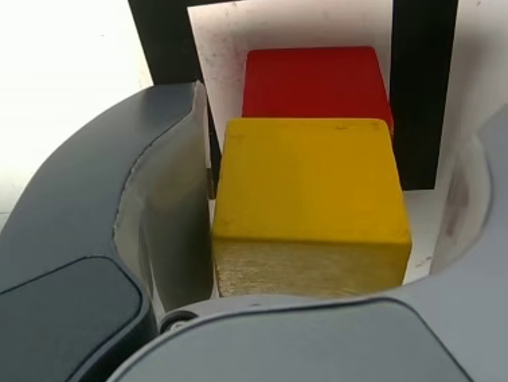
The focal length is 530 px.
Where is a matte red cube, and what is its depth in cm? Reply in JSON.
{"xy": [290, 82], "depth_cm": 15.6}
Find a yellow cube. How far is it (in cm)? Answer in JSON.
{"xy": [312, 222], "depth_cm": 11.1}
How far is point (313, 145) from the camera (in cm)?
12.7
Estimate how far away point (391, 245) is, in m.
0.10
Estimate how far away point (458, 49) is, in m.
0.16
